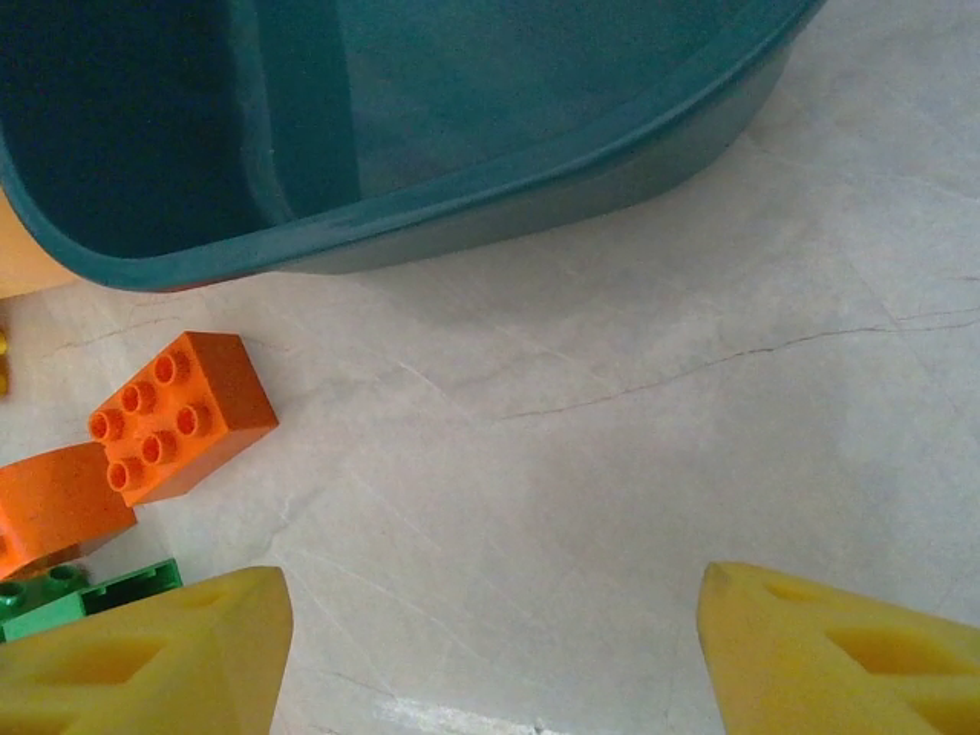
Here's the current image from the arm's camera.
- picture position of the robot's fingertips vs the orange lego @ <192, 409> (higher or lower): Lower
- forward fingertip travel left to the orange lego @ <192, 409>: 69 millimeters
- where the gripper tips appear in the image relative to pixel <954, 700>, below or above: Above
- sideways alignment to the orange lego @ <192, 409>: Left by 78 millimeters
